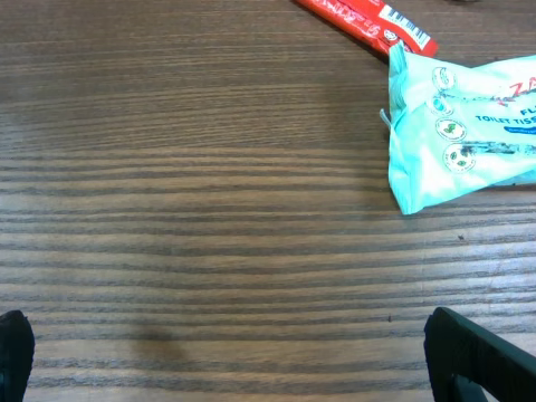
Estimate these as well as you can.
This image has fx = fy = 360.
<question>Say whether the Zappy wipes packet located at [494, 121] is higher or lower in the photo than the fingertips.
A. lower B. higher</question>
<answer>B</answer>
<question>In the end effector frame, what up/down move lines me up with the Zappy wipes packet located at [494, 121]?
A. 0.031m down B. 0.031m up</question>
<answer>B</answer>
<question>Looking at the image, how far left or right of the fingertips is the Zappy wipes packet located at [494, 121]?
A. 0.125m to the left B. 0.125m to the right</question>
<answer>B</answer>
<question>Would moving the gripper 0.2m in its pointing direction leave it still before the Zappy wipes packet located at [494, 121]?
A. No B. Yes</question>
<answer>A</answer>
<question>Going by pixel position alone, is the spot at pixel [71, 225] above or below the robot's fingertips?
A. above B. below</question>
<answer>A</answer>
